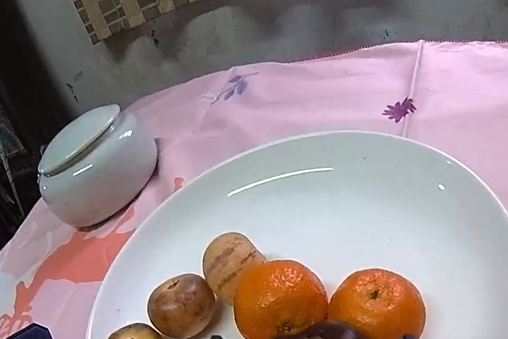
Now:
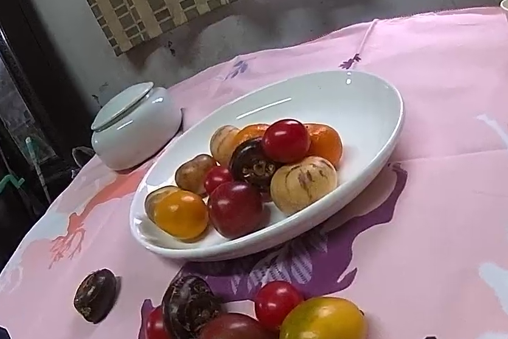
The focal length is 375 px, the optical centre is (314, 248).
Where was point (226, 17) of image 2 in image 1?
[220, 7]
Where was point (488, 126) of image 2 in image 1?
out of view
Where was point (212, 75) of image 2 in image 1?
[199, 92]
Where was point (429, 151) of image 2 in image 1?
out of view
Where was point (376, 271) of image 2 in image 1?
out of view
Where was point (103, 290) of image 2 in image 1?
out of view
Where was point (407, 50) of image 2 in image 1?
[482, 106]
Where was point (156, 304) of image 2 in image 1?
out of view
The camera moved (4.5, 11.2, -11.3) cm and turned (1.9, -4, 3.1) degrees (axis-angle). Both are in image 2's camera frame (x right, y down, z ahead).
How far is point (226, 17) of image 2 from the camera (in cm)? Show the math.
In image 1: (220, 7)
Lens distortion: too large to triangulate
Estimated depth ~ 93.6 cm
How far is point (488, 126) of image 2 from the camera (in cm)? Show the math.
In image 1: out of view, so can't triangulate
Estimated depth ~ 26.0 cm
